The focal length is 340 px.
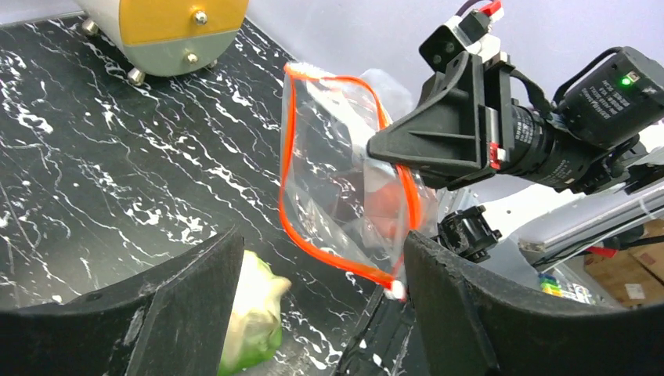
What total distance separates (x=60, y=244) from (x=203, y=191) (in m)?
0.184

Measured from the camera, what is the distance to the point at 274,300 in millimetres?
306

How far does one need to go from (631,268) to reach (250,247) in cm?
283.3

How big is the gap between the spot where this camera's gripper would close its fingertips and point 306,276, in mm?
376

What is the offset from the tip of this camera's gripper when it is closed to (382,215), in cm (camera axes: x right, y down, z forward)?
(4.2, -0.2, 9.2)

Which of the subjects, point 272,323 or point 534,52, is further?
point 534,52

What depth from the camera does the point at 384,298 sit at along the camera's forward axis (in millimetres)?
550

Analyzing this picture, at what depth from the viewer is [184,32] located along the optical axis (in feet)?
1.725

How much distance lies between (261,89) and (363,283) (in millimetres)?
438

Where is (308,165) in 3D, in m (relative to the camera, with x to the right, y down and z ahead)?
(-0.013, -0.018, 0.242)

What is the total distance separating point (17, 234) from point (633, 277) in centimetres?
313.2

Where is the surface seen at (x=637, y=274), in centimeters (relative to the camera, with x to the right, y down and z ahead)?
(210.1, 56.1, 225.2)

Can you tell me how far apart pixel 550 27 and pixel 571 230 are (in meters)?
0.420

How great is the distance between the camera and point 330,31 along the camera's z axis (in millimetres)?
792

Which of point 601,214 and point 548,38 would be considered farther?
point 601,214

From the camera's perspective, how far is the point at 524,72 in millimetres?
642

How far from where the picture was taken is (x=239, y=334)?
29.3 centimetres

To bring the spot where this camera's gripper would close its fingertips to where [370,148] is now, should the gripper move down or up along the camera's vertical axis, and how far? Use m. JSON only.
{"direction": "up", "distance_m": 0.048}

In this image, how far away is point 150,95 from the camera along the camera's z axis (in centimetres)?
56.2

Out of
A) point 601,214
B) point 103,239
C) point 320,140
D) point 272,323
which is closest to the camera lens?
point 320,140

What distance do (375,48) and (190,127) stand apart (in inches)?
17.54

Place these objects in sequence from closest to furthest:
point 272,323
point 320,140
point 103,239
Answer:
point 320,140 → point 272,323 → point 103,239

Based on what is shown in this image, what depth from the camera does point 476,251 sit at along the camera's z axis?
0.528 meters

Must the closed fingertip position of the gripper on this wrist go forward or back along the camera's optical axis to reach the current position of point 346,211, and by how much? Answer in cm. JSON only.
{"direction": "forward", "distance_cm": 9.6}

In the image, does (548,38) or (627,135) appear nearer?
(627,135)

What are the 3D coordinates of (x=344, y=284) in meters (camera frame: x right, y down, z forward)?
(0.028, 0.146, 0.529)

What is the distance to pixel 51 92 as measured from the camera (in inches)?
19.06
